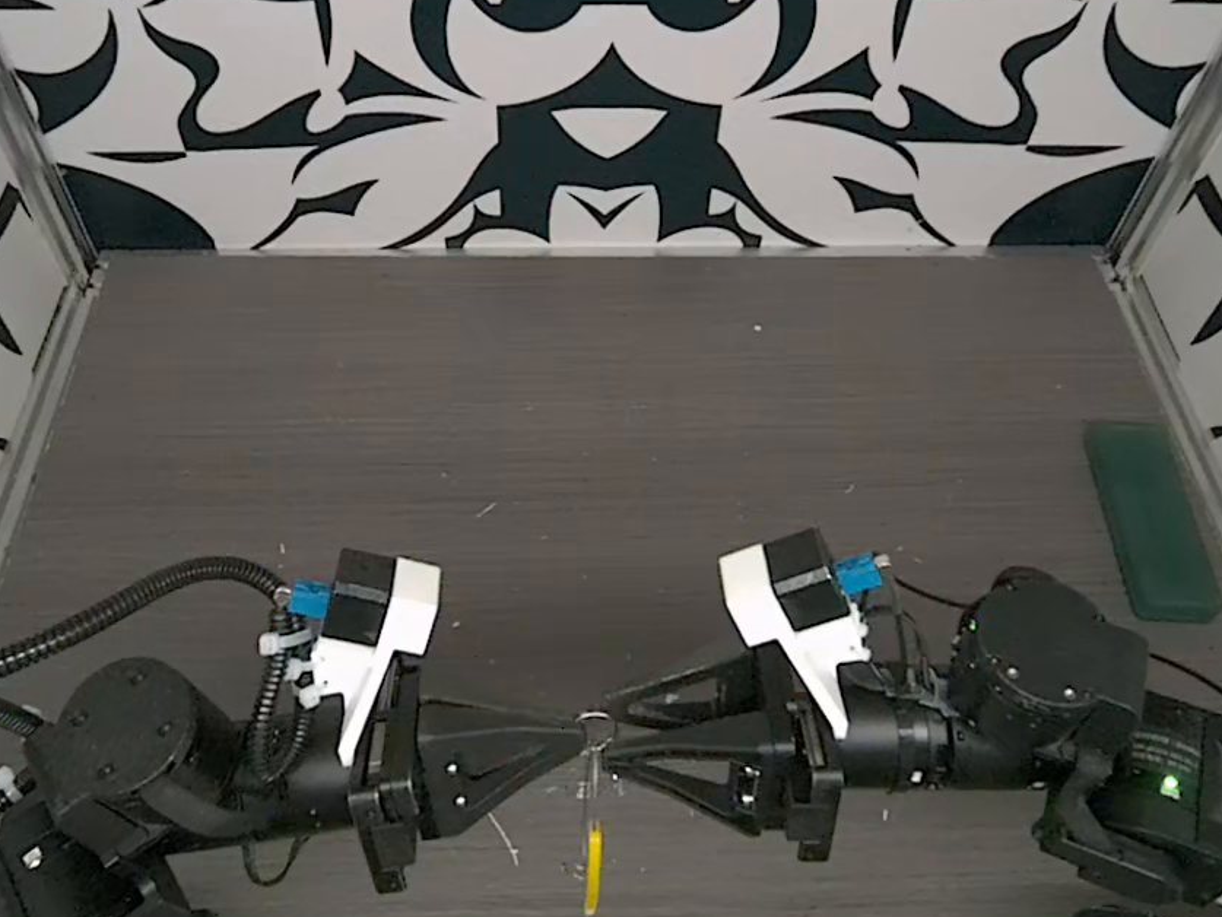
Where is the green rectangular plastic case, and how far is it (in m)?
(1149, 494), 1.031 m
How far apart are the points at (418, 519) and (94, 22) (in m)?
0.555
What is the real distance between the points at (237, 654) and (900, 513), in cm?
71.0
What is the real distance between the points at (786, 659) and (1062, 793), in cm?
14.1
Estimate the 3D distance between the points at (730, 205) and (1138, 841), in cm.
84.9
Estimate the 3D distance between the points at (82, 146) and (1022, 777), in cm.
105.0
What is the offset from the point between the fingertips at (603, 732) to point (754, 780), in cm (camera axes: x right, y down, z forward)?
6.7, 1.5, -2.2
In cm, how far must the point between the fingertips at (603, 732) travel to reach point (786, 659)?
10.5
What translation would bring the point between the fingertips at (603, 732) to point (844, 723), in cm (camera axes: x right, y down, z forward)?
10.4, -1.6, -3.8
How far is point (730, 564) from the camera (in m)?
0.477
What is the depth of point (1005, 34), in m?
1.072
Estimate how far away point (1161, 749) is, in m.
0.488
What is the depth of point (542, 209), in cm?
121.8
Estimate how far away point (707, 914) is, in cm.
81.3
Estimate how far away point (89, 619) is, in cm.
40.7
